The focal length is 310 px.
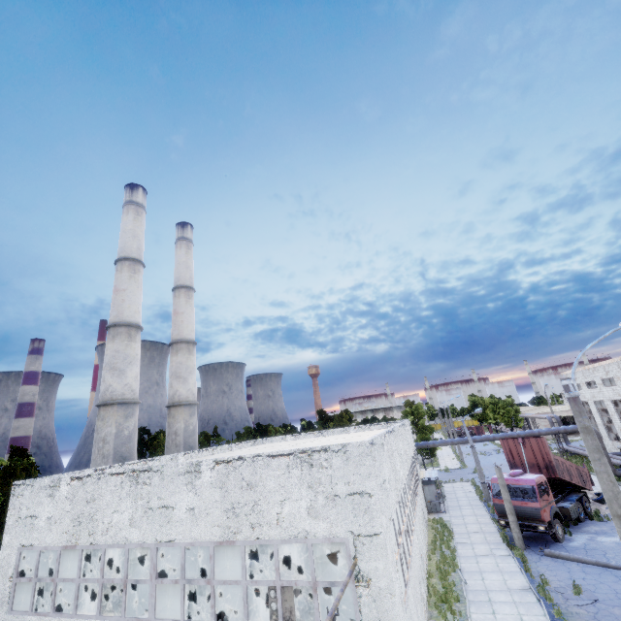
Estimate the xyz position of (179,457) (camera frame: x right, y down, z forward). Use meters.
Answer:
(-11.02, 12.32, 26.03)

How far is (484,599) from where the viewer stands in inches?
581

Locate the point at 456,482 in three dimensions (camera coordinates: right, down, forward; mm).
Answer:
(17696, 20870, 37625)

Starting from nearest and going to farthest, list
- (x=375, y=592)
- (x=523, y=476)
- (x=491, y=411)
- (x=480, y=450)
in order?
1. (x=375, y=592)
2. (x=523, y=476)
3. (x=480, y=450)
4. (x=491, y=411)

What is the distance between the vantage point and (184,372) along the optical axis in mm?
30516

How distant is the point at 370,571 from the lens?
9625mm

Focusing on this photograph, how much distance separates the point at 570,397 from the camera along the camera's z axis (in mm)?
7305

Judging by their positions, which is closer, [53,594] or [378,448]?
[378,448]

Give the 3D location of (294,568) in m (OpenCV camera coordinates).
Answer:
(-0.86, 13.90, 16.75)

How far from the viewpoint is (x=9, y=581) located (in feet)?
46.4

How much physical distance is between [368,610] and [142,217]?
32.7 meters

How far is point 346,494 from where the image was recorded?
34.3ft

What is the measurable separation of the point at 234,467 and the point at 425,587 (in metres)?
12.1

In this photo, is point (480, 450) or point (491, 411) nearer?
point (480, 450)

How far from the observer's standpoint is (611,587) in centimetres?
1432

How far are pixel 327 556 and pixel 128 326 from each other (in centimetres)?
2291

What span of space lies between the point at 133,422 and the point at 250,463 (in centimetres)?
1634

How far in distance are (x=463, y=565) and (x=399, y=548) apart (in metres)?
10.4

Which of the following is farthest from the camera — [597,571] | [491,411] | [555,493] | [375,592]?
[491,411]

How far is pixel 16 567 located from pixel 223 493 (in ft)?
37.9

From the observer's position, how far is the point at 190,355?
3153 cm

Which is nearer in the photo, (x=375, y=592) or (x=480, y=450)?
(x=375, y=592)

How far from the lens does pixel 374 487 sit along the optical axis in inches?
403
